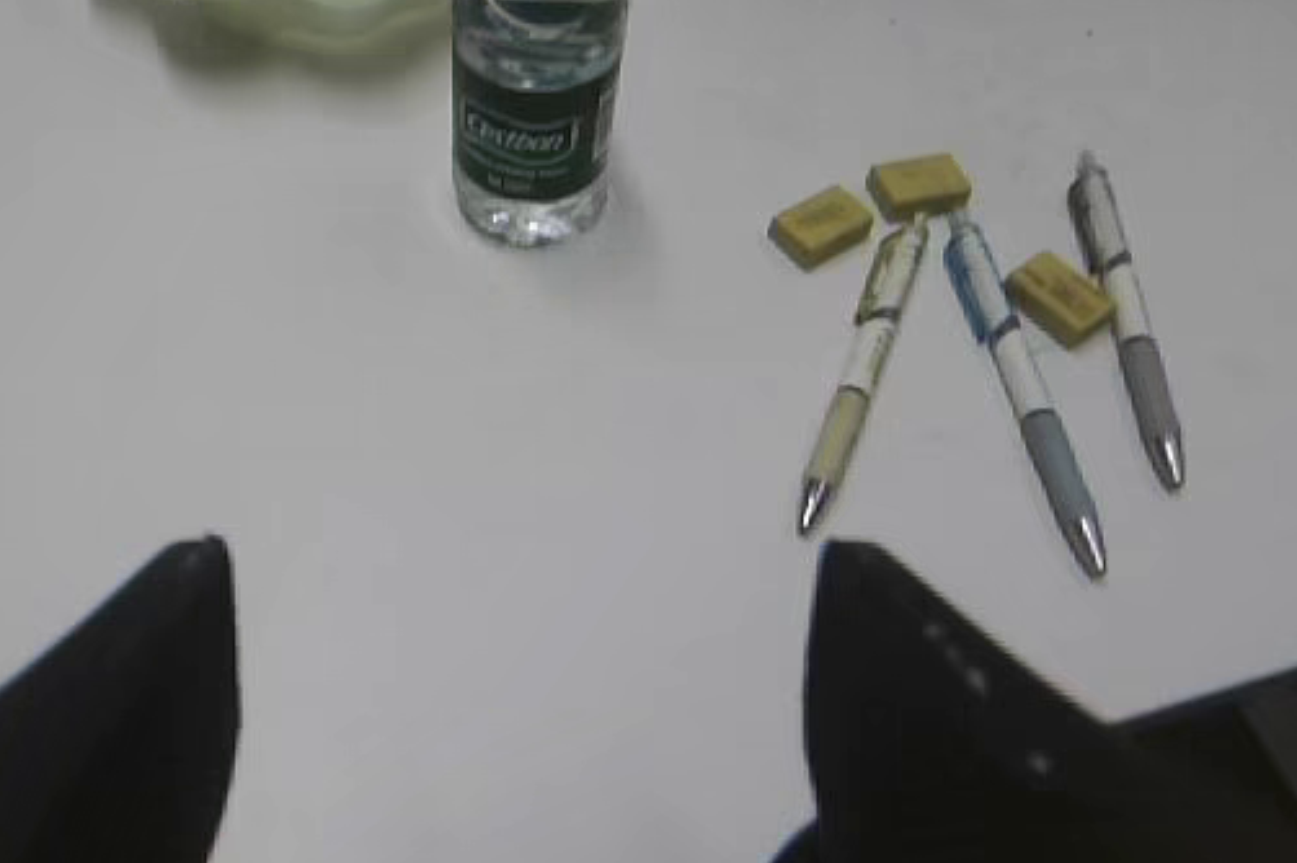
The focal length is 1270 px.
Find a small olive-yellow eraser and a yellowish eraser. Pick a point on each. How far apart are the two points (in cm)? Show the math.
Small olive-yellow eraser: pixel (928, 182), depth ≈ 47.8 cm
Yellowish eraser: pixel (830, 220), depth ≈ 46.6 cm
Difference in the image plane ≈ 4.3 cm
Depth difference = 47.8 − 46.6 = 1.2 cm
Total distance = √(difference in the image plane² + depth difference²) = √(4.3² + 1.2²) = 4.5 cm
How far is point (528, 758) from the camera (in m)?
0.35
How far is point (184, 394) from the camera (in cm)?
42.7
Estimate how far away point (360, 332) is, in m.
0.44
